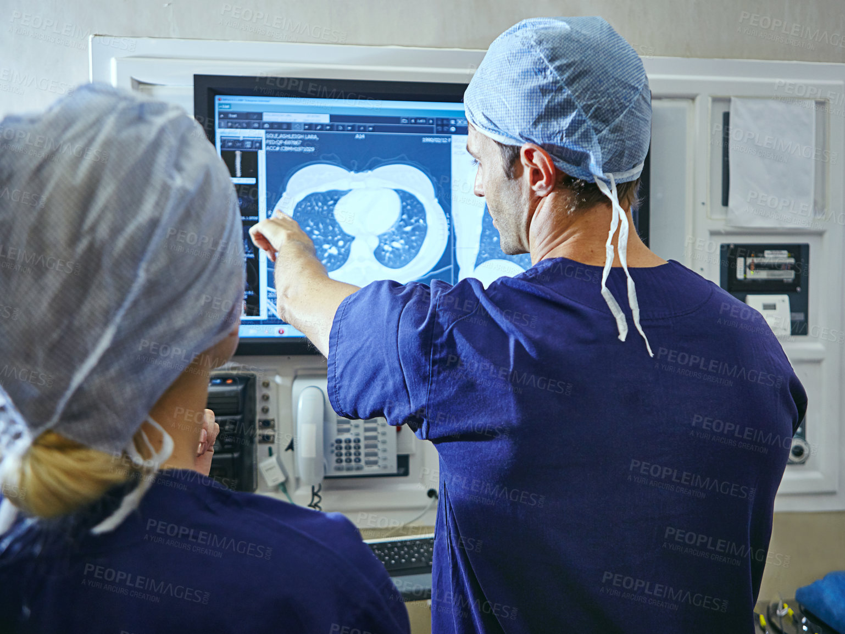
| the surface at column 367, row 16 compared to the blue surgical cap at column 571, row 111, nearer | the blue surgical cap at column 571, row 111 |
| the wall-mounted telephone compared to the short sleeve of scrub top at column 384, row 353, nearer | the short sleeve of scrub top |
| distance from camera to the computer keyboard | 113.2 cm |
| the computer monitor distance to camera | 118.9 cm |
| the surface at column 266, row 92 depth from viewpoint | 116.2 cm |
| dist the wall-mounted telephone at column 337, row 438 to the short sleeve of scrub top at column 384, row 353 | 49.0 cm |
